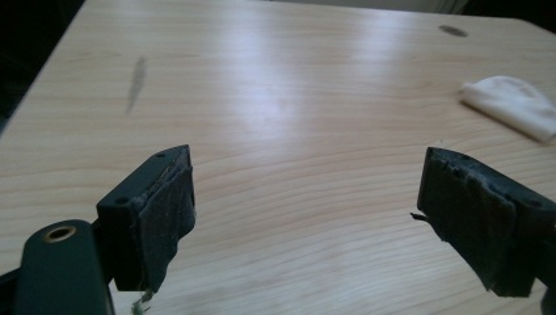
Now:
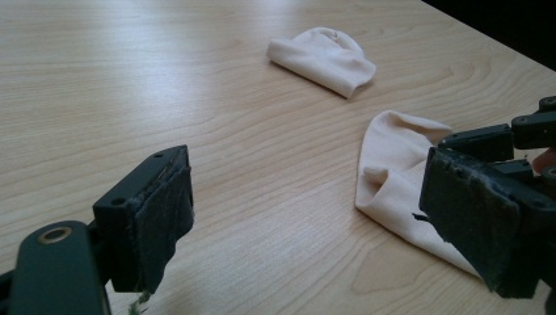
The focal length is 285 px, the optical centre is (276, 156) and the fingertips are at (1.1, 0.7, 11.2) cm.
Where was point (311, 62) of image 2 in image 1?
[507, 107]
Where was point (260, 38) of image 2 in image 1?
[445, 81]
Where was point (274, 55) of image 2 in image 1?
[469, 98]
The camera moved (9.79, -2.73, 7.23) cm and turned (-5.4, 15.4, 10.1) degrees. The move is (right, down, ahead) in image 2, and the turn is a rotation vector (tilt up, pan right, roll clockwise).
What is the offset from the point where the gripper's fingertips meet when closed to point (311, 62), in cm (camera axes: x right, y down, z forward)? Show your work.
In image 1: (507, 107)
Lens distortion: small
Corrected for the turn = (507, 107) rotated by (5.4, -15.4, -10.1) degrees = (393, 60)
Parallax in x = 393 - 311 = 82 px
Pixels from centre = 393 - 276 = 117 px
Depth = (focal length * move right - pixels from centre * move ahead) / parallax = (285 * 9.79 - 117 * 7.23) / 82 = (2790.15 - 845.91) / 82 = 1944.24 / 82 = 23.7 cm
Right of the camera = (x - centre x) * depth / focal length = (311 - 276) * 23.7 / 285 = 2.9 cm
Down from the camera = (y - centre y) * depth / focal length = (62 - 156) * 23.7 / 285 = -7.8 cm
From the fingertips = (right, down, depth) - fingertips = (2.9, -7.8, 23.7) - (1.1, 0.7, 11.2) = (1.8, -8.5, 12.5) cm
Between the fingers? no
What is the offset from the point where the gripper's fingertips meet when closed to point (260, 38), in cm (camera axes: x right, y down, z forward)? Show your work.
In image 1: (445, 81)
Lens distortion: small
Corrected for the turn = (445, 81) rotated by (5.4, -15.4, -10.1) degrees = (341, 41)
Parallax in x = 341 - 260 = 81 px
Pixels from centre = 341 - 276 = 65 px
Depth = (focal length * move right - pixels from centre * move ahead) / parallax = (285 * 9.79 - 65 * 7.23) / 81 = (2790.15 - 469.95) / 81 = 2320.2 / 81 = 28.6 cm
Right of the camera = (x - centre x) * depth / focal length = (260 - 276) * 28.6 / 285 = -1.6 cm
Down from the camera = (y - centre y) * depth / focal length = (38 - 156) * 28.6 / 285 = -11.8 cm
From the fingertips = (right, down, depth) - fingertips = (-1.6, -11.8, 28.6) - (1.1, 0.7, 11.2) = (-2.7, -12.5, 17.4) cm
Between the fingers? no
